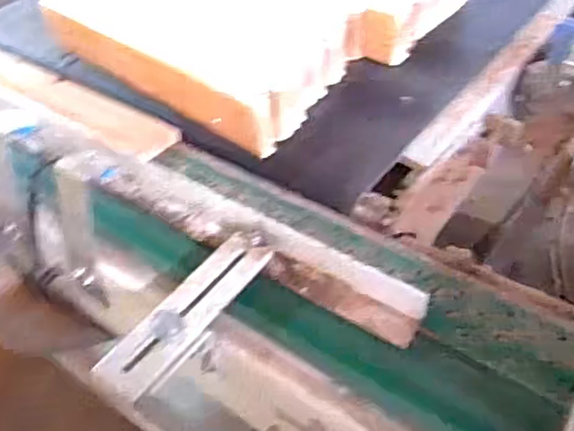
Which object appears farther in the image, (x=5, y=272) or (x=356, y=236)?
(x=5, y=272)

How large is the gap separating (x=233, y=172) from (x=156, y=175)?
0.09 meters

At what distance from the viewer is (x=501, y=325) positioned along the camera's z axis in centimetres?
58.8

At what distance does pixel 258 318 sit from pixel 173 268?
4.70 inches

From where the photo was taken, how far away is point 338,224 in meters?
0.70

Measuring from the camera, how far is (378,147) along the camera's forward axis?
765 mm

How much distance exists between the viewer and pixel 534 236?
1706 millimetres

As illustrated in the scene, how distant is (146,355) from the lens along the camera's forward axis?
0.57m

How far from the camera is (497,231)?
1.78 metres

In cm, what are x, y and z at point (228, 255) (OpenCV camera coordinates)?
(-6.0, 4.1, 64.0)

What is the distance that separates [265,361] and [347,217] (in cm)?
20.1

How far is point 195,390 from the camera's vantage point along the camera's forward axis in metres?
1.18

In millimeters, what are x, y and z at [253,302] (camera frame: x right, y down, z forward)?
(-32, 85, 614)

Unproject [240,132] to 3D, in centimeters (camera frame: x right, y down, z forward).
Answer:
(-5.8, -10.3, 77.5)

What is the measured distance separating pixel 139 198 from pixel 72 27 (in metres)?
0.38

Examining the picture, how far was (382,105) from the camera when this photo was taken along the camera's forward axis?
2.715 ft

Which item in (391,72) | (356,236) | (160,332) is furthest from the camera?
(391,72)

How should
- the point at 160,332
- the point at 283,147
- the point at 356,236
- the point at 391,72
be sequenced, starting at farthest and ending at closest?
1. the point at 391,72
2. the point at 283,147
3. the point at 356,236
4. the point at 160,332

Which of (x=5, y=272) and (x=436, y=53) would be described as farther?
(x=436, y=53)

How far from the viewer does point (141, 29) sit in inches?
36.83

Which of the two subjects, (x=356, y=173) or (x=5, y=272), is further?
(x=5, y=272)

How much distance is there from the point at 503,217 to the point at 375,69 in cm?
102.5

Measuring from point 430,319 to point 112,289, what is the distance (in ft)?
1.14
